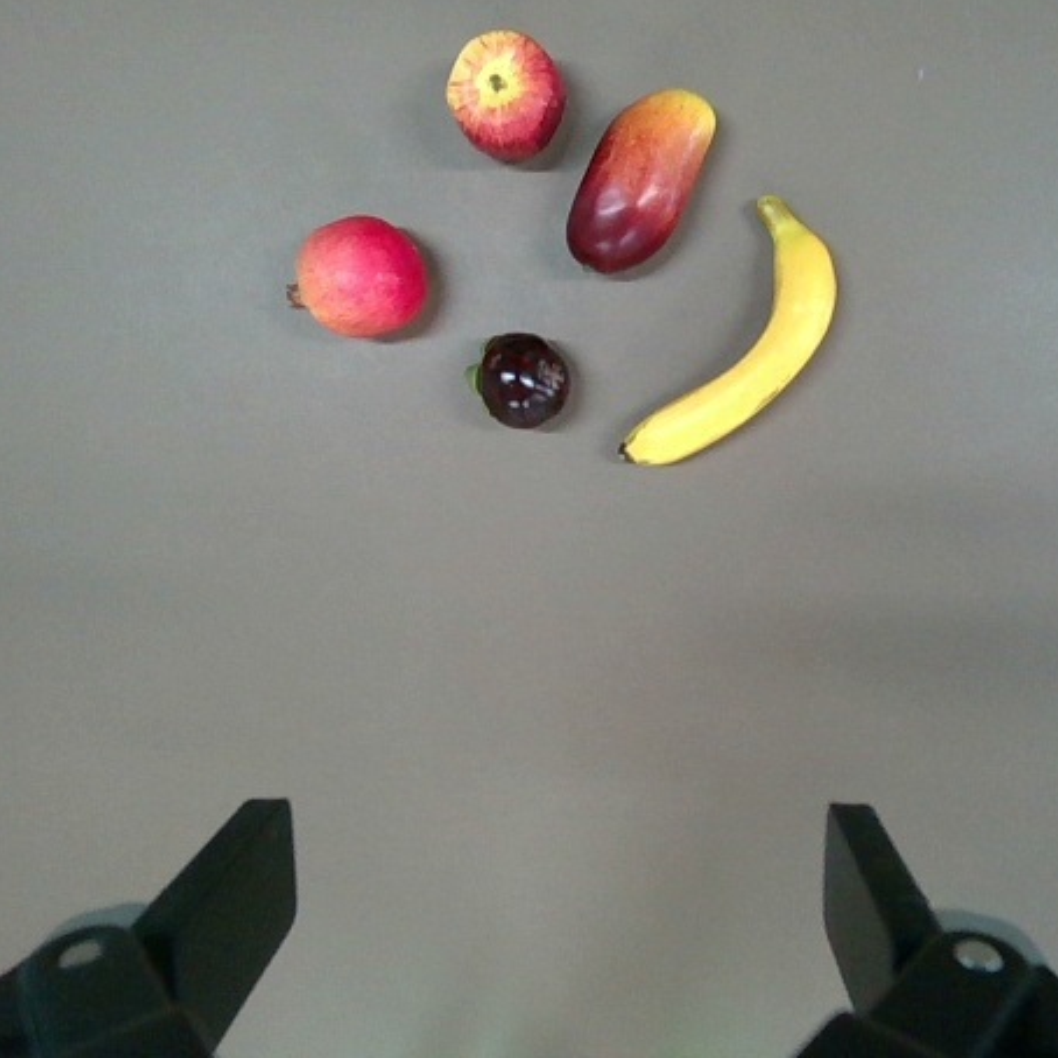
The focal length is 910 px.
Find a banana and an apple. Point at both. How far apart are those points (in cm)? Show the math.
Banana: pixel (704, 415), depth ≈ 57.4 cm
Apple: pixel (506, 92), depth ≈ 52.8 cm
Gap across the image ≈ 22.2 cm
Depth gap = 57.4 − 52.8 = 4.6 cm
Straight-line distance = √(gap across the image² + depth gap²) = √(22.2² + 4.6²) = 22.7 cm
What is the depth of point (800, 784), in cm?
64.5
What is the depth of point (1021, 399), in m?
0.596
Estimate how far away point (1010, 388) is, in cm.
59.6
